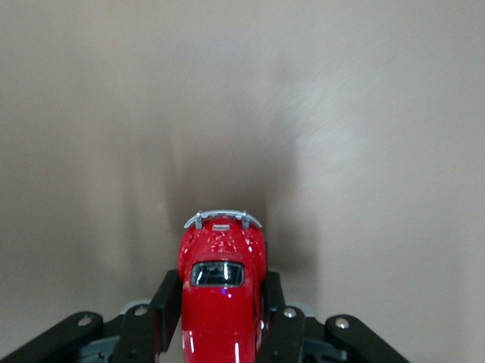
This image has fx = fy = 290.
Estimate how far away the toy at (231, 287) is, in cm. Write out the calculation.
Actual size ≈ 3.7 cm
Edge pixels: (183, 287), (261, 287)
Size in pixels = 261 - 183 = 78 px
Distance from the camera = focal length · actual size / size in pixels = 290 · 3.7 / 78 = 13.8 cm
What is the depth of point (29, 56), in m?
0.172
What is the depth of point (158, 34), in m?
0.168
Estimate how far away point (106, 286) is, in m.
0.187
